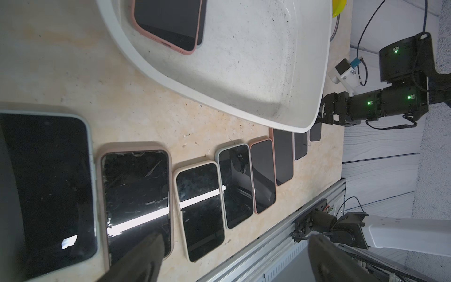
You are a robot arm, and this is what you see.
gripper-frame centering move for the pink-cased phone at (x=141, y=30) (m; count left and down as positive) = (0.10, -0.12)
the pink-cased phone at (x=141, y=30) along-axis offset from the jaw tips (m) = 0.16
